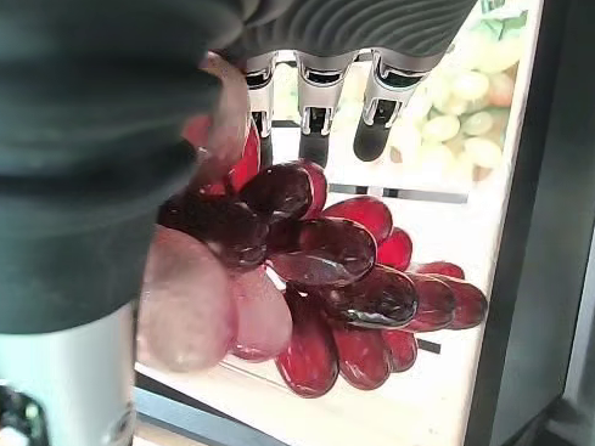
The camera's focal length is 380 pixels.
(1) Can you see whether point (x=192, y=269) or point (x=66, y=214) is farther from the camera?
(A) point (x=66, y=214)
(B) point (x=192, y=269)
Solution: B
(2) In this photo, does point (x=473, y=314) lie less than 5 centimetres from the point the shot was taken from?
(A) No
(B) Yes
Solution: A
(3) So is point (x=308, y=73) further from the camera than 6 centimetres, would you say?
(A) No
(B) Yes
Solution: B
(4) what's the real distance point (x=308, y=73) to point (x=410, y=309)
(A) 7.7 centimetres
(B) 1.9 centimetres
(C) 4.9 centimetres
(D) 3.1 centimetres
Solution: A
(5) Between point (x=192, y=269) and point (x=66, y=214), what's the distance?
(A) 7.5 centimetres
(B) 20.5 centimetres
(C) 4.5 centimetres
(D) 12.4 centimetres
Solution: C
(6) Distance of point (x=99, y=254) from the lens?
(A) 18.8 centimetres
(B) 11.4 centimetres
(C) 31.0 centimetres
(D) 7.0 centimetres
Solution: D
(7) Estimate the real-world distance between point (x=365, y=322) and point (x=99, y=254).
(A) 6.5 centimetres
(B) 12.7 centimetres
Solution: A
